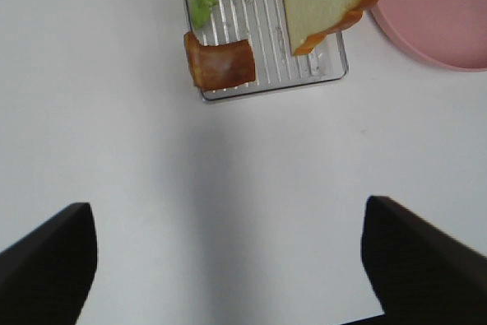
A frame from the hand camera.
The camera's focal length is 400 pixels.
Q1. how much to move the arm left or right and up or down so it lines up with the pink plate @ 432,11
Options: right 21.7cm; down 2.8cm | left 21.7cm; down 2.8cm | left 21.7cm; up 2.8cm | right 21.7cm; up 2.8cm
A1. right 21.7cm; up 2.8cm

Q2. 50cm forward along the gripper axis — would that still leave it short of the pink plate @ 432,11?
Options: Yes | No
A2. No

